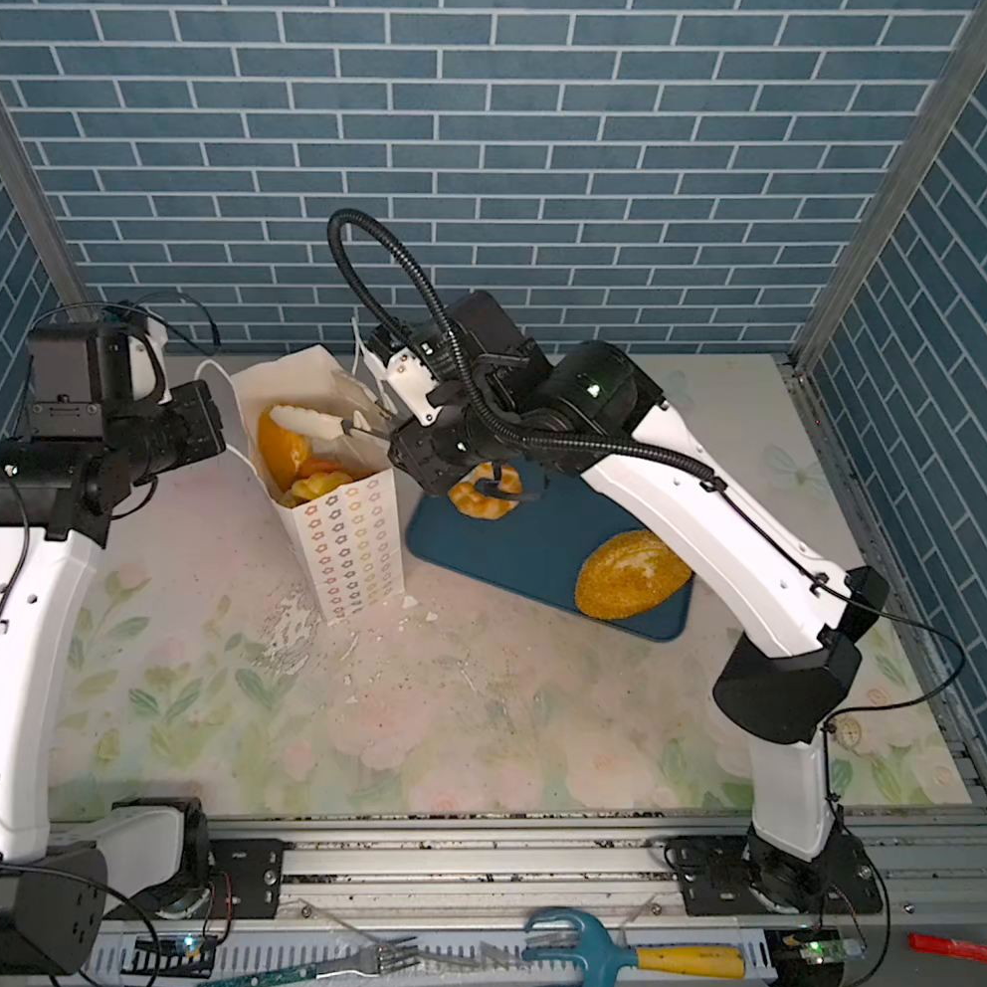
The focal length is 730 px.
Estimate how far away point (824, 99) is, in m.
0.94
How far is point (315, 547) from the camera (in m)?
0.79
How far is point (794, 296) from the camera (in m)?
1.20
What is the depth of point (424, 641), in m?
0.93
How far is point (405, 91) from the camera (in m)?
0.94
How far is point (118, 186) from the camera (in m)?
1.04
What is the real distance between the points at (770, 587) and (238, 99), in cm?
84.8
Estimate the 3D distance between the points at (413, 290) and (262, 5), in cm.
56.3
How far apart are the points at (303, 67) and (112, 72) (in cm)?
24.2
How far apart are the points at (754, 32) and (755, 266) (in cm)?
36.7
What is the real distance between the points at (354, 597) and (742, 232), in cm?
78.1
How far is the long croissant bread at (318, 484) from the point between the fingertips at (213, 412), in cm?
14.9
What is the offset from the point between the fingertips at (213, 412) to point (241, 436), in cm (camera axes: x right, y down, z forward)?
1.0, 2.5, 6.8
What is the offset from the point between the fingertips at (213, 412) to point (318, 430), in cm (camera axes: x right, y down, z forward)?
10.0, 1.8, 2.8
